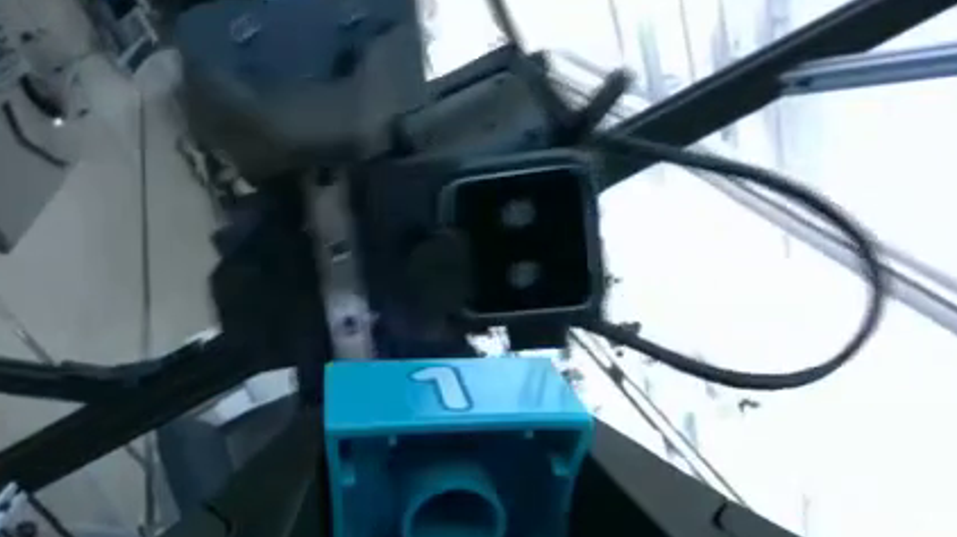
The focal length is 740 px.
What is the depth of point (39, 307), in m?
3.089
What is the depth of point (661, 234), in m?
3.910
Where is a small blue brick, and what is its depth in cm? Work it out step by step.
Location: (456, 436)
Edge pixels: (331, 501), (569, 495)
Span in pixels = sqrt((569 - 331)^2 + (501 - 495)^2) = 238 px
Real span ≈ 2.9 cm
Depth = focal length * real span / span in pixels = 740 * 2.9 / 238 = 9.0 cm
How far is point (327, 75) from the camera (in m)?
0.166
